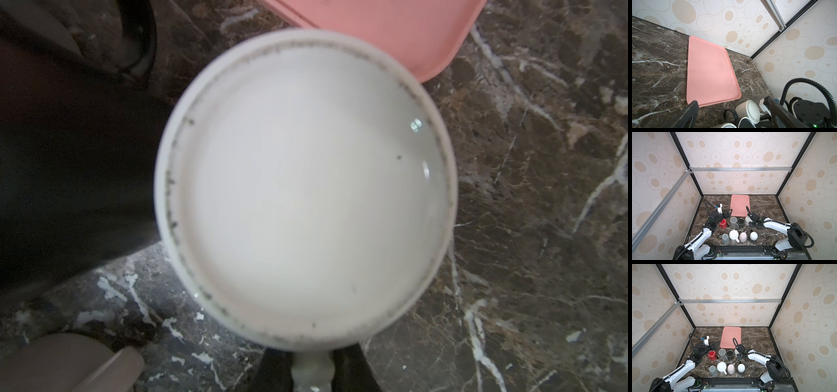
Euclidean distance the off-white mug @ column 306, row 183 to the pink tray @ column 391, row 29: 12.2 cm
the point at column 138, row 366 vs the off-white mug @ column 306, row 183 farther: The point at column 138, row 366
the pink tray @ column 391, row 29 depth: 12.9 cm
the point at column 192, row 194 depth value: 5.4 cm
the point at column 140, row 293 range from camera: 13.4 cm
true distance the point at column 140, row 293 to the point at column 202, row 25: 15.4 cm
